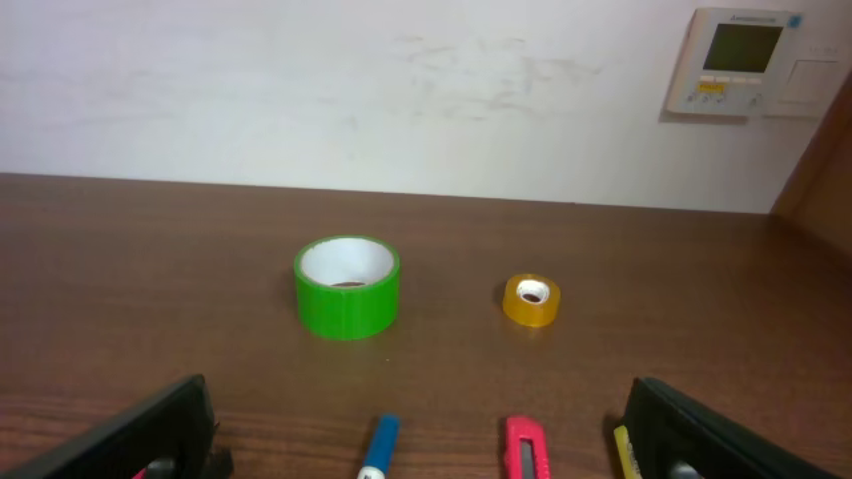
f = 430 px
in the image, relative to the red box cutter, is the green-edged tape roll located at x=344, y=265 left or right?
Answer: left
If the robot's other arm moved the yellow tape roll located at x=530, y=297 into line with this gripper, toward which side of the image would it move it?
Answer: left
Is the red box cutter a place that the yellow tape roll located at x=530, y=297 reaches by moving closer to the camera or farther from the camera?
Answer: closer
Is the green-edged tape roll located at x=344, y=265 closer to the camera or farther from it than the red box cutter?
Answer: farther
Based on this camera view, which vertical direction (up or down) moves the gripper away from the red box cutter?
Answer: up
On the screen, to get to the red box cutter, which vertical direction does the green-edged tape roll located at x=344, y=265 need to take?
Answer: down
